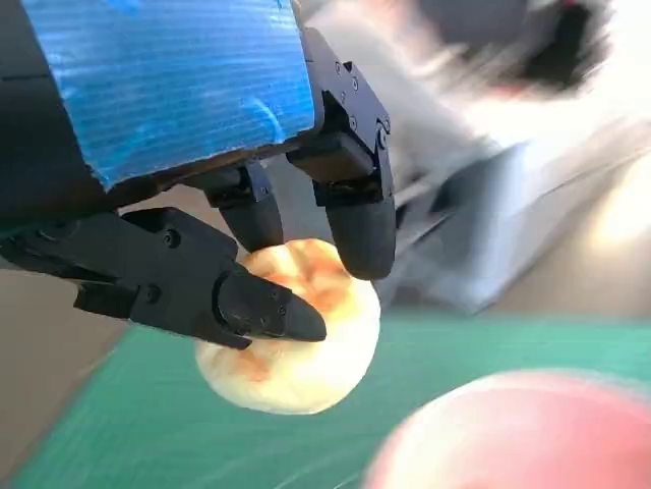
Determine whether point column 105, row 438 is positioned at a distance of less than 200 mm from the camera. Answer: no
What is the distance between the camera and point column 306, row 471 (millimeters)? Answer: It's roughly 282 mm from the lens.
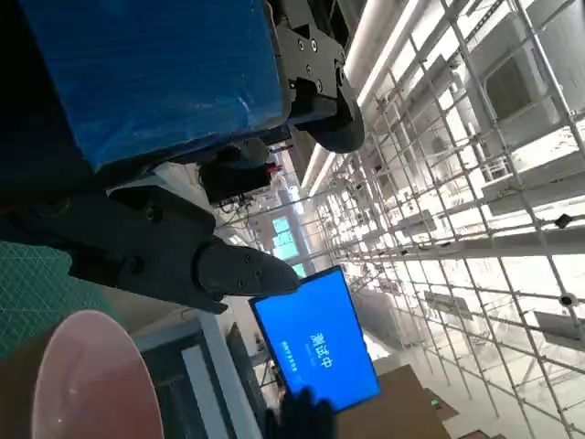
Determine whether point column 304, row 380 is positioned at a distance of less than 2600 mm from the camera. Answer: yes
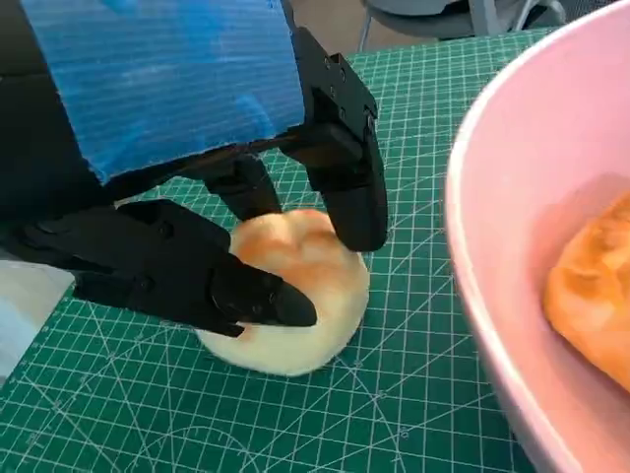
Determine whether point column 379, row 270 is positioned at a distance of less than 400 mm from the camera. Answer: yes
